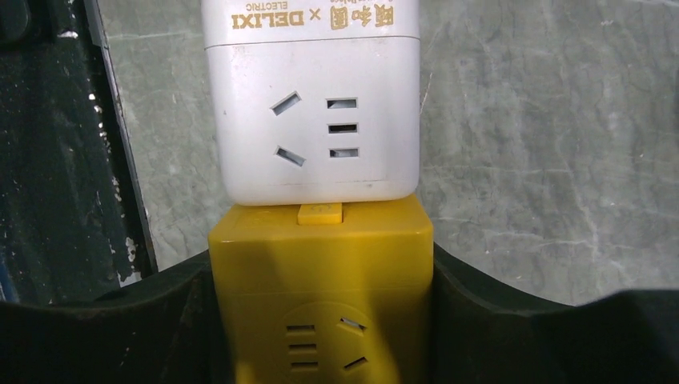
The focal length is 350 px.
What is the depth value of the point at (564, 104)? Tell me briefly.
Roughly 0.145m.
Check whether the distance from the camera to the point at (318, 98) is below 0.2m.
Yes
How long would a straight line from the point at (373, 129) to the point at (82, 138) be? Answer in a sentence.
I'd say 0.134m.
What's the depth of the point at (82, 138) in this frame? Tell me briefly.
Estimated at 0.149m.
What's the depth of the point at (197, 264) in this frame? Answer in a sentence.
The camera is 0.098m from the point at (197, 264).
Say which is nearer to the lens: the point at (145, 42) or the point at (373, 129). Answer in a sentence.
That would be the point at (373, 129).
Next, the distance between the point at (145, 42) and the point at (564, 104). Tell me briefly.
Straight line: 0.177m.
Please tell me the depth of the point at (117, 296) as seen from the camera. Tell me briefly.
Looks like 0.076m.
